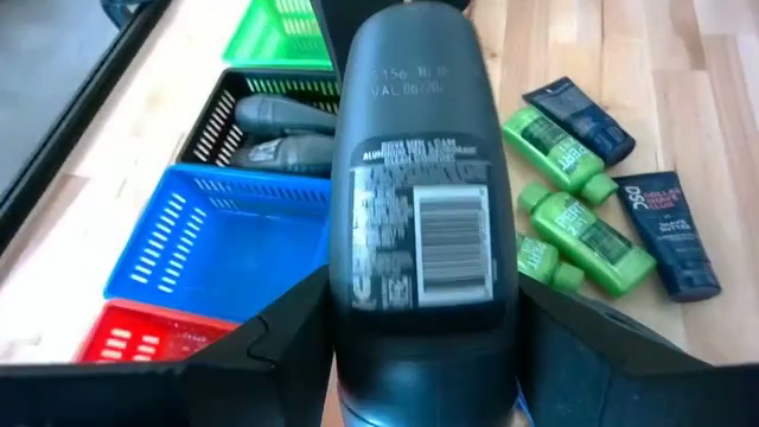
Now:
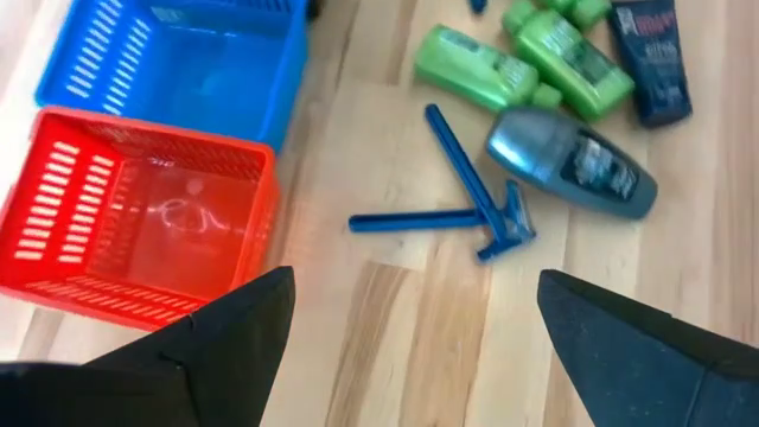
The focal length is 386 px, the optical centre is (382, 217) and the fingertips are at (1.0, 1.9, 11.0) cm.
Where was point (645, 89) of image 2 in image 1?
[668, 264]
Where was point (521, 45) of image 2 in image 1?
[537, 225]
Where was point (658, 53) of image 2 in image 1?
[673, 231]
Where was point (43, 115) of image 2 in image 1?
[108, 308]
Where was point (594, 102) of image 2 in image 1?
[617, 280]
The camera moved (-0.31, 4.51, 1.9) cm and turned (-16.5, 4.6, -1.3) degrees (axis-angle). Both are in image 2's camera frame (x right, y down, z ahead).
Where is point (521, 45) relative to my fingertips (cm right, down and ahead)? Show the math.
Match in image 1: (537, 225)
Lens distortion: small
With the camera's turn undone = (537, 225) rotated by (16.5, -4.6, 1.3) degrees = (508, 116)
Parallax in y = 116 - 45 = 71 px
Pixels from centre = 116 - 217 = -101 px
Depth = (focal length * move down - pixels from centre * move ahead) / parallax = (386 * 4.51 - (-101) * 1.9) / 71 = (1740.86 - (-191.9)) / 71 = 1932.76 / 71 = 27.2 cm
Right of the camera = (x - centre x) * depth / focal length = (521 - 382) * 27.2 / 386 = 9.8 cm
Down from the camera = (y - centre y) * depth / focal length = (45 - 217) * 27.2 / 386 = -12.1 cm
From the fingertips = (right, down, depth) - fingertips = (9.8, -12.1, 27.2) - (1.0, 1.9, 11.0) = (8.8, -14.0, 16.2) cm
Between the fingers? no
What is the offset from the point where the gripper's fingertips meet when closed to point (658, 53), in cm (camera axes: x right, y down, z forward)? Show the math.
Match in image 1: (673, 231)
Lens distortion: small
With the camera's turn undone = (673, 231) rotated by (16.5, -4.6, 1.3) degrees = (635, 126)
Parallax in y = 126 - 53 = 73 px
Pixels from centre = 126 - 217 = -91 px
Depth = (focal length * move down - pixels from centre * move ahead) / parallax = (386 * 4.51 - (-91) * 1.9) / 73 = (1740.86 - (-172.9)) / 73 = 1913.76 / 73 = 26.2 cm
Right of the camera ≈ 19.0 cm
Down from the camera ≈ -11.3 cm
From the fingertips = (right, down, depth) - fingertips = (19.0, -11.3, 26.2) - (1.0, 1.9, 11.0) = (18.0, -13.2, 15.2) cm
Between the fingers? no
